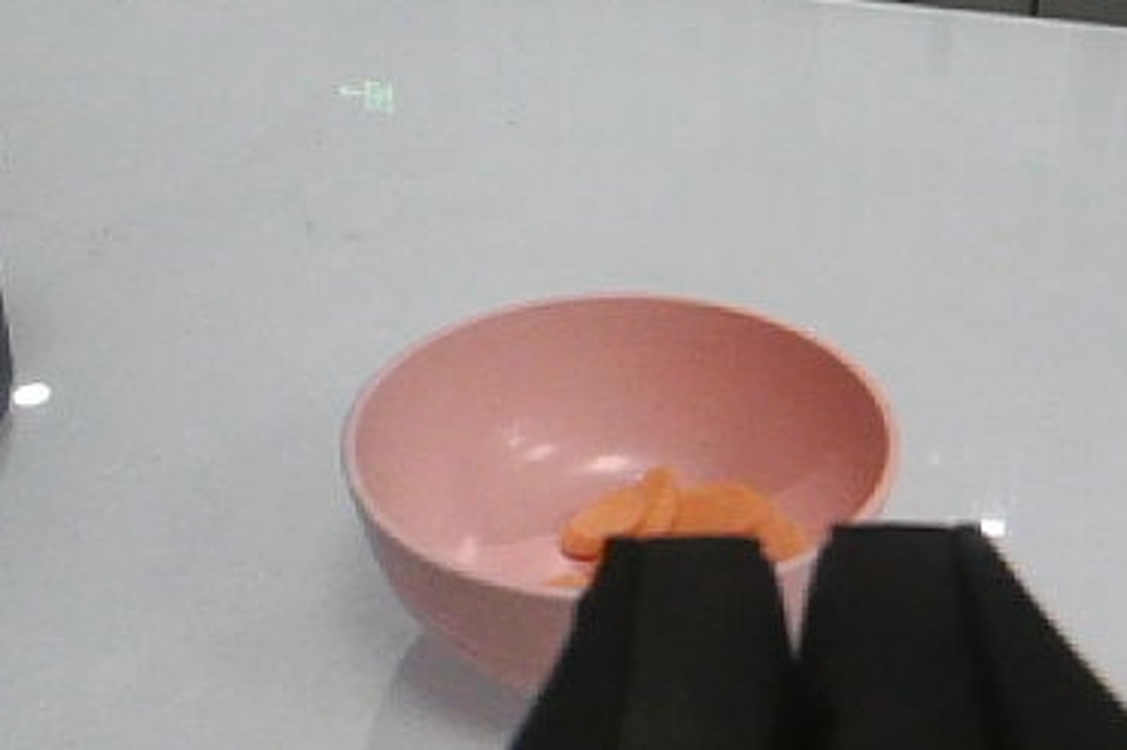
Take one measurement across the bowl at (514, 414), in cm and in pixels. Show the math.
True size ≈ 13.7 cm
Opposite edges: (369, 536), (886, 404)
Apparent size = √((886 − 369)² + (536 − 404)²) = 534 px
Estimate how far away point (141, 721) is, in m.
0.355
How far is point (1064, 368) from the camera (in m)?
0.525
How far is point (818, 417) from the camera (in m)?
0.420
